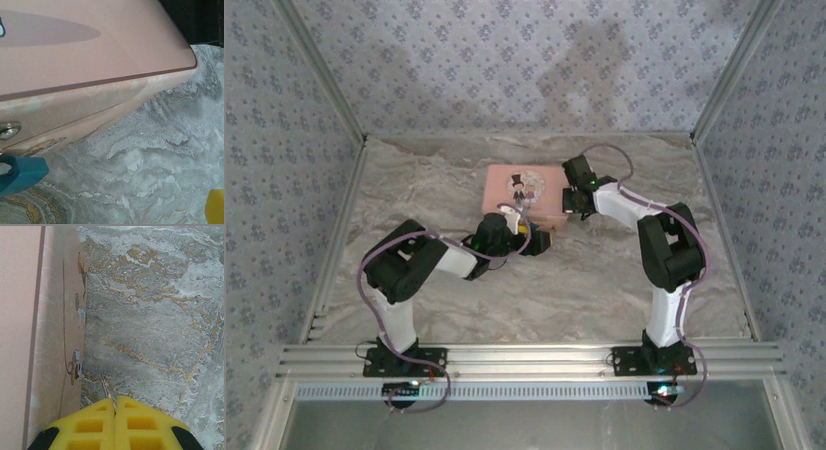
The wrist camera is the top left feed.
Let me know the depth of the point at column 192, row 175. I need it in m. 0.226 metres
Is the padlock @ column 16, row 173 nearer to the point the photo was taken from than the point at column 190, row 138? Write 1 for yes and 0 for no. 1
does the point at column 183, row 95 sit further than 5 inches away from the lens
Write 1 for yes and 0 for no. 1
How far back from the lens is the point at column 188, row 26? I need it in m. 0.136 metres
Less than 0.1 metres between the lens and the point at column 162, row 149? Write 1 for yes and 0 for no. 0
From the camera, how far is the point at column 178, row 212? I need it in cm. 18.9 centimetres
